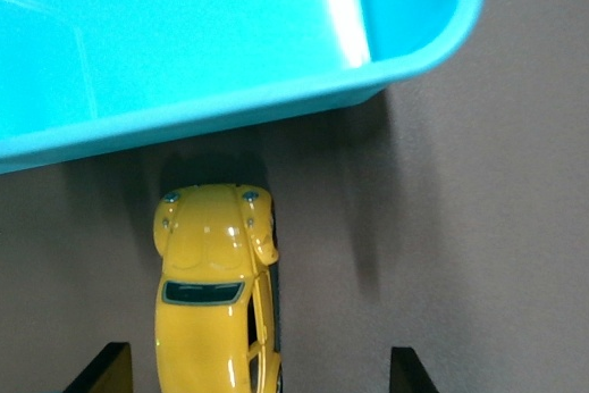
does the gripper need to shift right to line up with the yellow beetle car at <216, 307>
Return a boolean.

False

